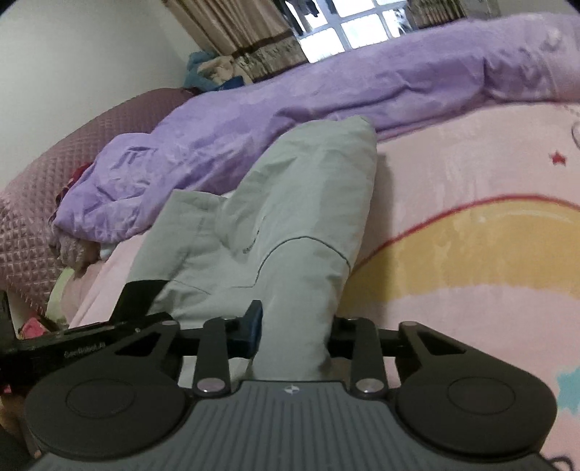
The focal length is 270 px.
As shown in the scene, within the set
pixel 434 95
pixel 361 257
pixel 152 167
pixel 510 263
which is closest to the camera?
pixel 510 263

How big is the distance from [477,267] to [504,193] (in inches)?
3.37

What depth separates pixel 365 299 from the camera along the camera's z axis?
0.174m

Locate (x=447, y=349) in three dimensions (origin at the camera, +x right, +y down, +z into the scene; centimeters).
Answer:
(4.9, 3.3, 7.0)

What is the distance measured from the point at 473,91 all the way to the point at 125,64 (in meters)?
2.297

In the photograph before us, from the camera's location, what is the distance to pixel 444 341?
7.3cm

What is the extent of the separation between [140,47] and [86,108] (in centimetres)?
87.6

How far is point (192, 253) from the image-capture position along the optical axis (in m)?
0.239

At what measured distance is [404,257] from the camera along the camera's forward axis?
0.606 feet

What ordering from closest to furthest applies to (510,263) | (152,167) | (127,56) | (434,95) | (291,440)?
(291,440), (510,263), (434,95), (152,167), (127,56)

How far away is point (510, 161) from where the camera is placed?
7.51 inches

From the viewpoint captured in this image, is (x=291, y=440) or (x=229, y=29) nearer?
(x=291, y=440)

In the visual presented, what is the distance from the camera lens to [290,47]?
1722 millimetres

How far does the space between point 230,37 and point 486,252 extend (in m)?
2.332

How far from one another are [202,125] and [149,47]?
197.2cm

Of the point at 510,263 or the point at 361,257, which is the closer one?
the point at 510,263

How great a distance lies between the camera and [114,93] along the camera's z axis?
1.405m

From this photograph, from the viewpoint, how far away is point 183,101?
65.62 inches

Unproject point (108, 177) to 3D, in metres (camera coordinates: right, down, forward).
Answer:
(-0.570, -0.207, 0.693)

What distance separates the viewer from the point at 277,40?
5.520ft

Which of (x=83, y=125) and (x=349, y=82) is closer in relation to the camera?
(x=349, y=82)

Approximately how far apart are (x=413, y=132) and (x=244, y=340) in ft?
1.123

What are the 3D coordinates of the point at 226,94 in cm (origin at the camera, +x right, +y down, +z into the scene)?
(-37.9, -88.0, 139.3)
